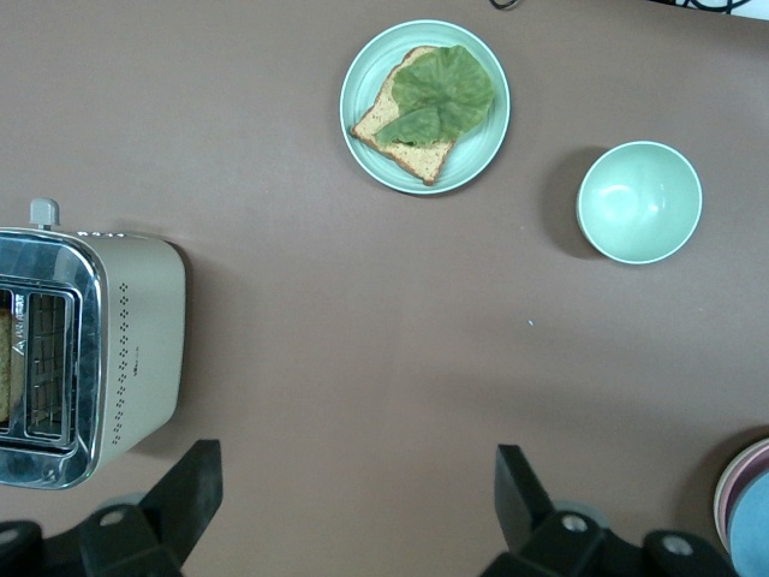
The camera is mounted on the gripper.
<question>Can the hand, opened 10cm, get around the blue plate at pixel 474,150?</question>
<answer>no</answer>
<question>how far the blue plate at pixel 474,150 from the toaster at pixel 91,301
Answer in cm.</question>
<answer>about 44.0cm</answer>
<question>The toaster at pixel 91,301 or the blue plate at pixel 474,150: which one is nearer the camera?</question>
<answer>the toaster</answer>
